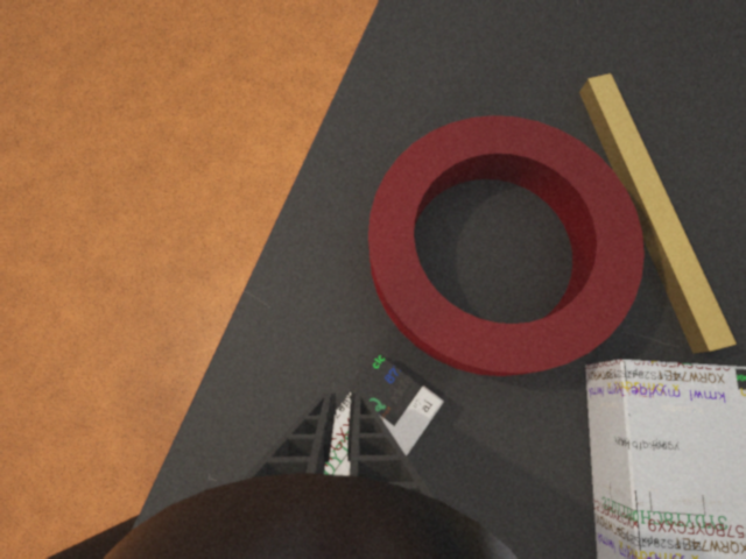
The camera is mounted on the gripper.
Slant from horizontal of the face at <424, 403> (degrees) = 0
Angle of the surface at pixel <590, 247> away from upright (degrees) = 0
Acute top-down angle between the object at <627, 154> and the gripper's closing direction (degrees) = 77
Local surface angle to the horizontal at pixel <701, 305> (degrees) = 0
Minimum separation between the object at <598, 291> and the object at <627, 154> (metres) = 0.014
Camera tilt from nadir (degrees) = 15
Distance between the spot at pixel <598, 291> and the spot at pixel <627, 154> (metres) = 0.077
